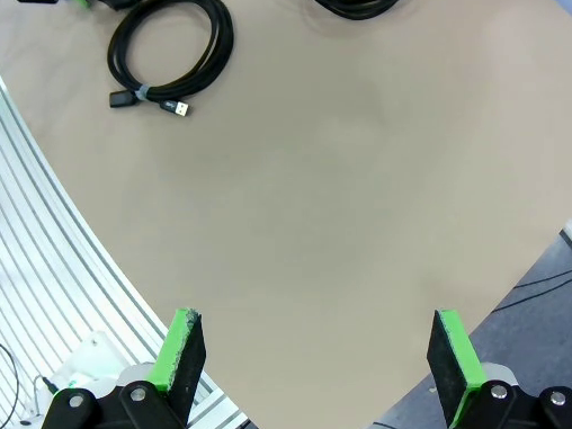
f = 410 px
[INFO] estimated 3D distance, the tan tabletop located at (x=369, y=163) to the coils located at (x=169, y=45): 26.5 centimetres
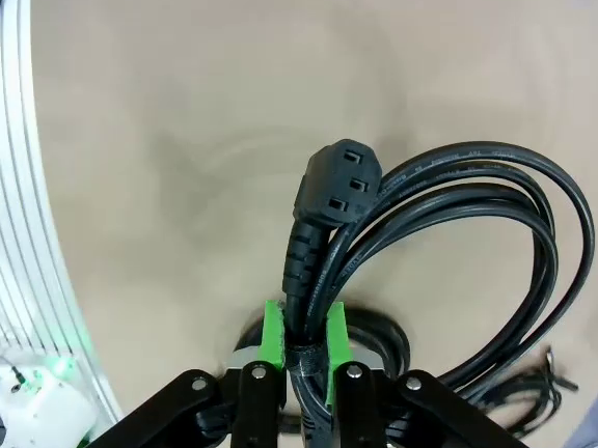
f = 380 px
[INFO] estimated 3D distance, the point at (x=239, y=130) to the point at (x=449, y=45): 14.0 centimetres
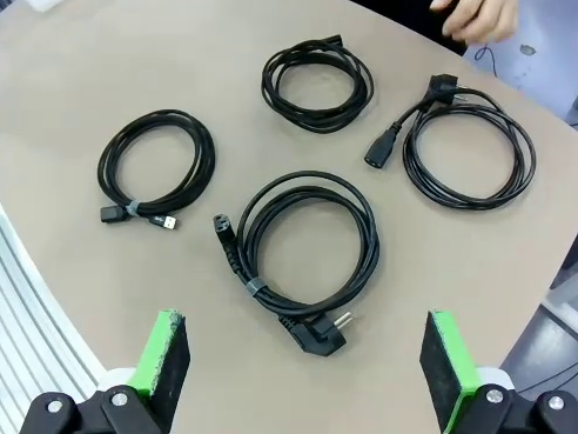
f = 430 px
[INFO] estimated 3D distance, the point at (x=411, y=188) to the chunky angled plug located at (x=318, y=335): 19.6 centimetres
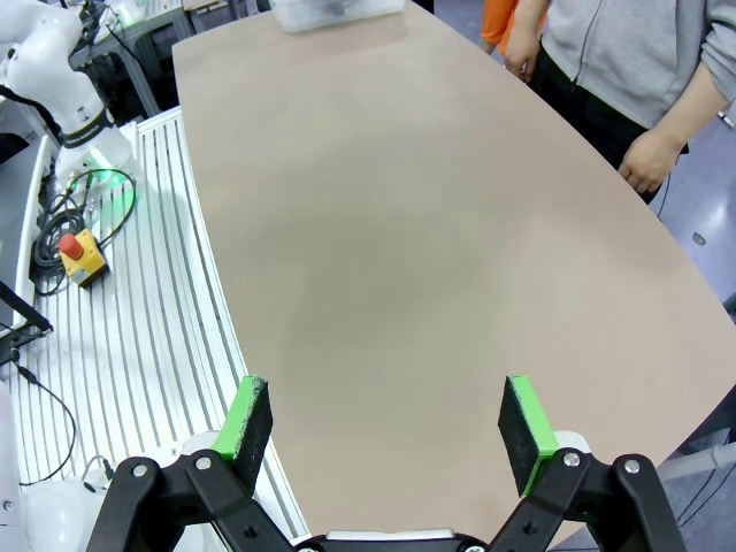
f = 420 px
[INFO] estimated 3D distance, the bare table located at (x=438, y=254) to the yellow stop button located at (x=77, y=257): 62.8 centimetres
